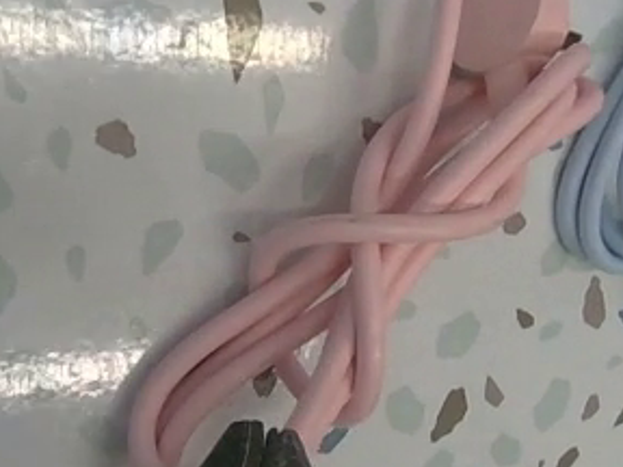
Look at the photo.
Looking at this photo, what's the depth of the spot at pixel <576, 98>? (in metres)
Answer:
0.233 metres.
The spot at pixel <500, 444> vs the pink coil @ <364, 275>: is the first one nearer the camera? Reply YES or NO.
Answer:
NO.
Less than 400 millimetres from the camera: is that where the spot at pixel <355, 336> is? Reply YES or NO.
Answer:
YES.
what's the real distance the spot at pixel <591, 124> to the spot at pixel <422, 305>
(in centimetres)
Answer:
8.6 centimetres.
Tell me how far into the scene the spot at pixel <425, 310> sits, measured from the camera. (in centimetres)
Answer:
27.2 centimetres.
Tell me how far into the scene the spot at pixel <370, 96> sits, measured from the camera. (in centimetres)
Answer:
24.9 centimetres.
